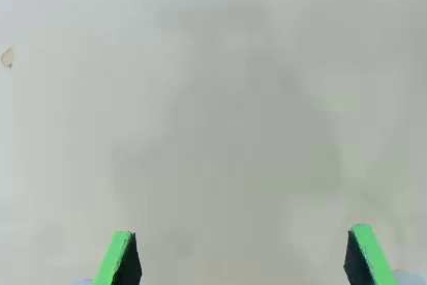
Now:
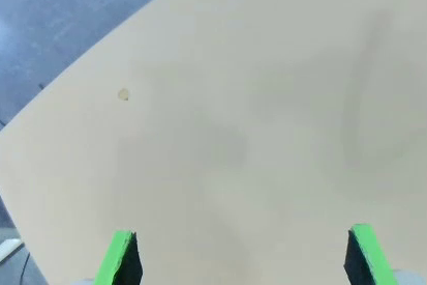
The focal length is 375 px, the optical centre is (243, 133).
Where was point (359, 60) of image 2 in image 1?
[403, 22]
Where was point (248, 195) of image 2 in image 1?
[168, 252]
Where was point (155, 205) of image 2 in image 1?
[30, 241]
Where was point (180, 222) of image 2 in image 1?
[63, 274]
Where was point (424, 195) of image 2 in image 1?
out of view
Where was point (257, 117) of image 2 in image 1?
[199, 112]
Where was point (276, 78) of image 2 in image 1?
[243, 40]
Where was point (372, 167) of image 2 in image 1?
[402, 229]
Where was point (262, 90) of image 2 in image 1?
[213, 61]
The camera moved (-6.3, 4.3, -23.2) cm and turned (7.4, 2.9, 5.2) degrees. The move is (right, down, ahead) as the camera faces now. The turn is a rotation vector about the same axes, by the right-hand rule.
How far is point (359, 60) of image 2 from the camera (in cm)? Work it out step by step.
In image 1: (403, 22)
Lens distortion: too large to triangulate
Depth by eye ≈ 49.9 cm
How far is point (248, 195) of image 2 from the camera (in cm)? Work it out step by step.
In image 1: (168, 252)
Lens distortion: too large to triangulate
Depth by eye ≈ 46.9 cm
